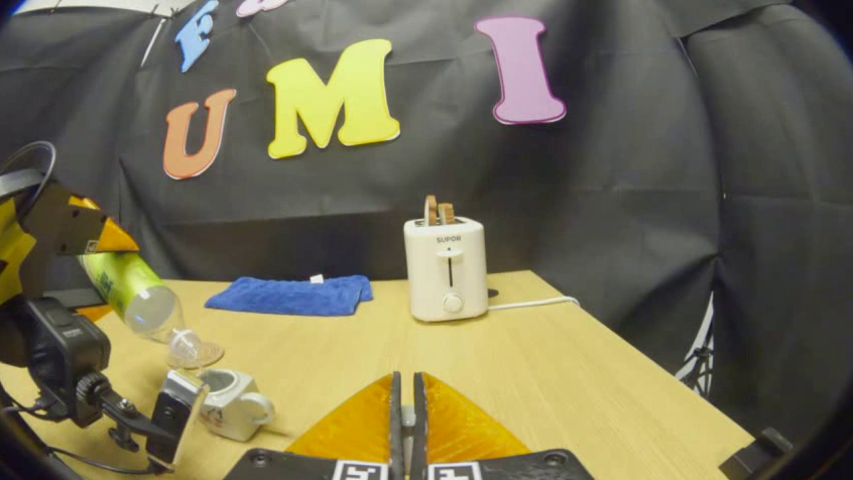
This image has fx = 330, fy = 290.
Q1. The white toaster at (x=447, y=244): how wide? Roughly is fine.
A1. 12 cm

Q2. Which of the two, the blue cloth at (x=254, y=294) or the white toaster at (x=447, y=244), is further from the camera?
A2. The blue cloth

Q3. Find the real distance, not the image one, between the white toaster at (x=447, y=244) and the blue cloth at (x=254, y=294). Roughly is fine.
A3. 45 cm

